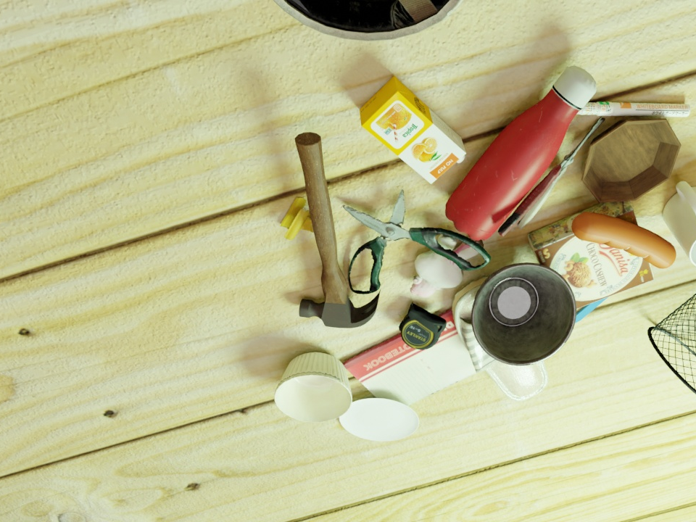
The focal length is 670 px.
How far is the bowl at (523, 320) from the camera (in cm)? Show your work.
Edge pixels: (471, 312), (576, 312)
Actual span across the view: about 14.5 cm
Span in pixels = 576 - 471 = 105 px
Distance = focal length * actual span / span in pixels = 670 * 14.5 / 105 = 92.5 cm
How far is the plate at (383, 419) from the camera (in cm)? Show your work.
Edge pixels: (338, 418), (418, 425)
Actual span across the view: about 13.7 cm
Span in pixels = sqrt((418 - 338)^2 + (425 - 418)^2) = 80 px
Distance = focal length * actual span / span in pixels = 670 * 13.7 / 80 = 114.7 cm
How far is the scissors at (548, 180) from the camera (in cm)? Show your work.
Edge pixels: (603, 117), (504, 235)
Actual span across the view: about 19.5 cm
Span in pixels = sqrt((603 - 504)^2 + (235 - 117)^2) = 154 px
Distance = focal length * actual span / span in pixels = 670 * 19.5 / 154 = 84.8 cm
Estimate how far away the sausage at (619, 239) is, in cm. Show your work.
Edge pixels: (573, 219), (675, 257)
Actual span across the view: about 14.5 cm
Span in pixels = sqrt((675 - 573)^2 + (257 - 219)^2) = 109 px
Distance = focal length * actual span / span in pixels = 670 * 14.5 / 109 = 89.1 cm
